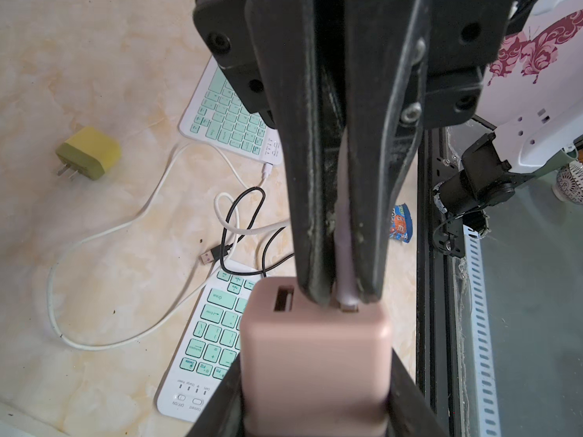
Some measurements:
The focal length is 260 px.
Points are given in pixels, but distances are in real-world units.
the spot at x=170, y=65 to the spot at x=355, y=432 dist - 50 centimeters
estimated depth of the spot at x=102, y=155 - 31 centimeters
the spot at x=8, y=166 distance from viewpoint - 31 centimeters
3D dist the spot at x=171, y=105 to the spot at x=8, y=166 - 19 centimeters
